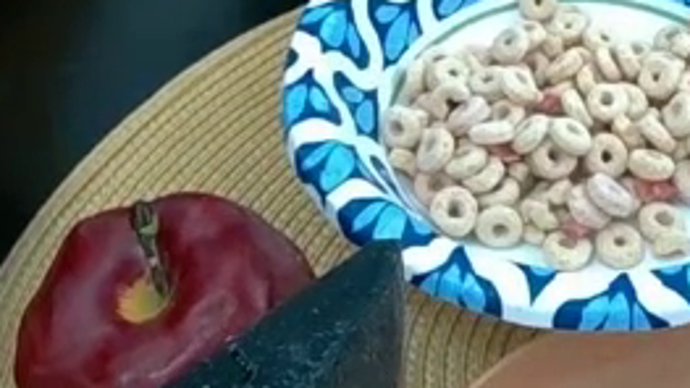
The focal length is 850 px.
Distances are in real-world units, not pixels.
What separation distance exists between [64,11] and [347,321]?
1.047 ft

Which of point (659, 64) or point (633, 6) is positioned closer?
point (659, 64)

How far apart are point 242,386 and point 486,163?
0.638 feet

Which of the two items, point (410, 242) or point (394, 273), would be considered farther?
point (410, 242)

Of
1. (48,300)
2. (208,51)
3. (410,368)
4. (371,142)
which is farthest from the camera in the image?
(208,51)

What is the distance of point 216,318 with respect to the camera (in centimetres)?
17.3

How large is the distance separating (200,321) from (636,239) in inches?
5.22

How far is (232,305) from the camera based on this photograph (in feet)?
0.574

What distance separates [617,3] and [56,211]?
209mm

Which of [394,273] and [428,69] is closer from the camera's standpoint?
[394,273]

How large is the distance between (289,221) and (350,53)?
0.057 m

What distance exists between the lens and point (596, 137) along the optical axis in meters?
0.258

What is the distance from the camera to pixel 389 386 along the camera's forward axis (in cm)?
9.5

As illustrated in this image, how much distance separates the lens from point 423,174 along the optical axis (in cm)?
26.1

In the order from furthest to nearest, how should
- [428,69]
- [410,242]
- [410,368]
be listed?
1. [428,69]
2. [410,368]
3. [410,242]

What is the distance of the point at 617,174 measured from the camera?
9.94 inches

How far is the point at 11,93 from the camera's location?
34.1 centimetres

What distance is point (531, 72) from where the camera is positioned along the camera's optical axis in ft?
0.923

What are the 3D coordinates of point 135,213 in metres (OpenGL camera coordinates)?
(-0.043, -0.004, -0.188)

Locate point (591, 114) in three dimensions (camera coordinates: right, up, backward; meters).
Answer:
(0.079, 0.025, -0.264)

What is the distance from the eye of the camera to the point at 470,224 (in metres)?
0.251

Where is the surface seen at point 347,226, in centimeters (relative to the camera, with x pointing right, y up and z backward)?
(0.1, -0.8, -22.4)

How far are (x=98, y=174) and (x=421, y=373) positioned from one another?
134 millimetres
